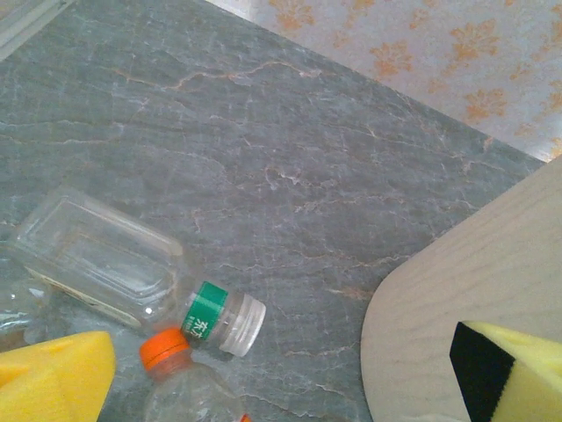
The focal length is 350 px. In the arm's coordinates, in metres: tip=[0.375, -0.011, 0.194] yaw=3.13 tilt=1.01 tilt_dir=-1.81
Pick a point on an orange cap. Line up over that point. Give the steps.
Orange cap: pixel (167, 352)
Where the gripper would land: (205, 378)
Error right in the image ≈ -0.024 m
Error up in the image ≈ 0.016 m
Image right, in the arm's axes = (cos(yaw), sin(yaw)) = (cos(3.13), sin(3.13)) = (-1.000, 0.012)
Image up, in the arm's axes = (-sin(yaw), cos(yaw)) = (-0.012, -1.000)
Move = error right × image right + error up × image up = -0.024 × (-1.000, 0.012) + 0.016 × (-0.012, -1.000) = (0.024, -0.016) m
New position = tip + move = (0.375, -0.011) + (0.024, -0.016) = (0.399, -0.027) m
Length of the move = √(0.024² + (-0.016)²) = 0.029 m
Lined up to begin with (within 0.02 m)? 0.029 ≥ 0.02, so no
